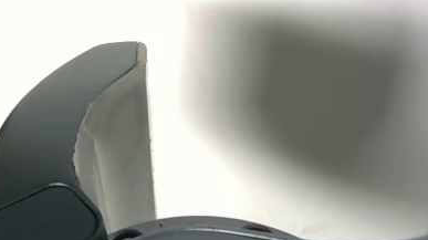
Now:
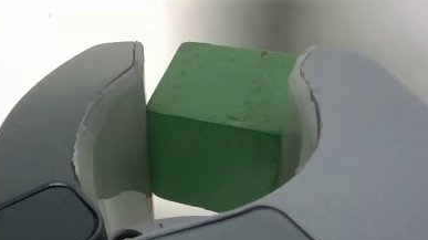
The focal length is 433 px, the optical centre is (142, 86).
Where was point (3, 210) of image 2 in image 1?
on the gripper
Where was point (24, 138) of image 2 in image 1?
on the gripper
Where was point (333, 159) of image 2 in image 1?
moved
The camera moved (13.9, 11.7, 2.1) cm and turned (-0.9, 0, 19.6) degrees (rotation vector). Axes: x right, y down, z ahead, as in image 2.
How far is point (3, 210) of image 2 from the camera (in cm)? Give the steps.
Match in image 1: it moves with the camera, so can't triangulate
Estimated depth ≈ 7.2 cm
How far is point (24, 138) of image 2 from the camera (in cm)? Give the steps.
Match in image 1: it moves with the camera, so can't triangulate
Estimated depth ≈ 8.5 cm
